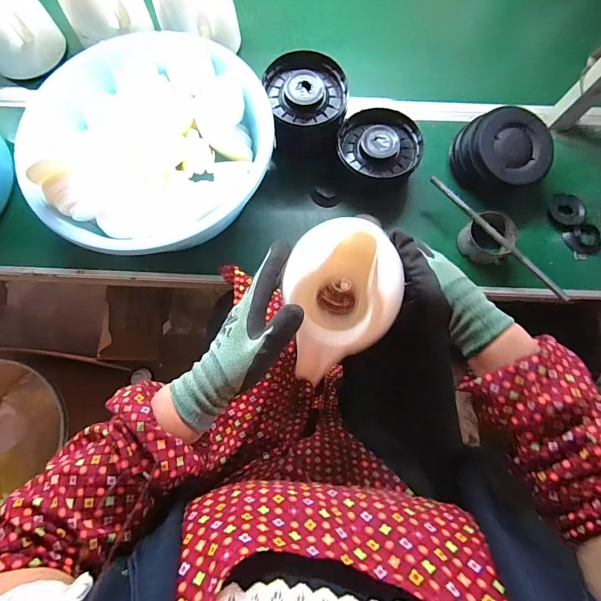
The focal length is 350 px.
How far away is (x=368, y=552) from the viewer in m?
0.26

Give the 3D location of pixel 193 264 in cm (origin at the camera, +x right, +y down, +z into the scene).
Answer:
(-19.2, -6.9, 61.6)

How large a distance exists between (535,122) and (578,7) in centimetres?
59.8

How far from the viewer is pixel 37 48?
605 mm

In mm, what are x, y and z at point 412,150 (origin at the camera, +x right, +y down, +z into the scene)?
(196, -269, 596)

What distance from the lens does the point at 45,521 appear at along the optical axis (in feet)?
0.93

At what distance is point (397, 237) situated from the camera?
0.42m

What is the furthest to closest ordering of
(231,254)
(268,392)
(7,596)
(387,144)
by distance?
(231,254), (387,144), (268,392), (7,596)

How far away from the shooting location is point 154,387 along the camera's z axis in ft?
1.16

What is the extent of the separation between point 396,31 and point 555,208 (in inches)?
27.78

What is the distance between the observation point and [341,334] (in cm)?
33.2

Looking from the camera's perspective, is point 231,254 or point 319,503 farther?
point 231,254

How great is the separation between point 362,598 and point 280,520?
2.70 inches

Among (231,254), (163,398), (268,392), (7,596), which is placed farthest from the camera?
(231,254)

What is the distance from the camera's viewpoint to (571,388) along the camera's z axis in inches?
12.77

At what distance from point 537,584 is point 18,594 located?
0.34 metres

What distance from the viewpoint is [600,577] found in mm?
298

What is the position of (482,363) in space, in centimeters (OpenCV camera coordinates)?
(19.1, 6.3, 37.8)

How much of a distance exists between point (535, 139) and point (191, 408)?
2.209 ft

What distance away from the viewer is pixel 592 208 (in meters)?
0.63

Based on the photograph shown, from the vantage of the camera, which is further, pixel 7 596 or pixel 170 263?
pixel 170 263

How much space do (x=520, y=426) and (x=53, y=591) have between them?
387 millimetres

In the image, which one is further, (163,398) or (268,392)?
(268,392)
